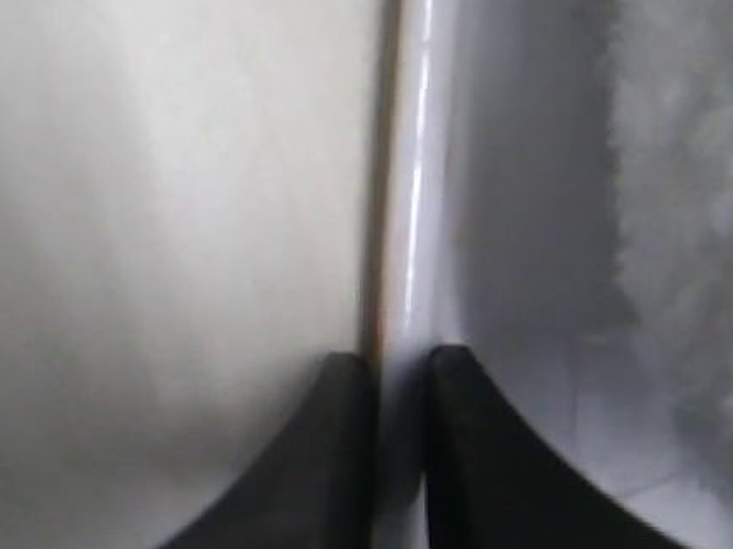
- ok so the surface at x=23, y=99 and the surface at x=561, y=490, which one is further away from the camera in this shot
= surface at x=23, y=99
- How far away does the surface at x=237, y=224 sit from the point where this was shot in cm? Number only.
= 11.7
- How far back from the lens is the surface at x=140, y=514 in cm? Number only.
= 11.9
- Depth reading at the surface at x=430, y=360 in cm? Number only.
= 11.6
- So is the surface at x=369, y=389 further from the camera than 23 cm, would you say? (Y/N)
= N
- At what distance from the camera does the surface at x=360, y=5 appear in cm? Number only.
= 11.7
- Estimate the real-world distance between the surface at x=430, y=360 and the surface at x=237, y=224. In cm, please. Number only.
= 3.3
